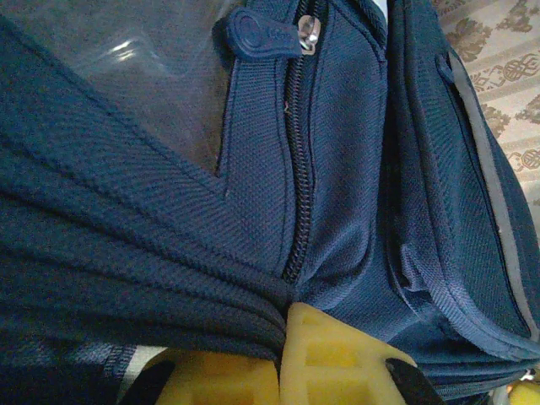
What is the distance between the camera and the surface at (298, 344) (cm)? Approx. 6.9 cm.
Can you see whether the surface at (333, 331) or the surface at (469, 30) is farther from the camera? The surface at (469, 30).
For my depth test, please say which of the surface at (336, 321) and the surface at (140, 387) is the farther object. The surface at (336, 321).
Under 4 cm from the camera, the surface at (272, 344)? No.
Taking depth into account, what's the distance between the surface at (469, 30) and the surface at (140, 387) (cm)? Approx. 66.1 cm.
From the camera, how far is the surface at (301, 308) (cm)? Approx. 8.7 cm.
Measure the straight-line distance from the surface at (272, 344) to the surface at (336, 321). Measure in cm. Approx. 1.9 cm.
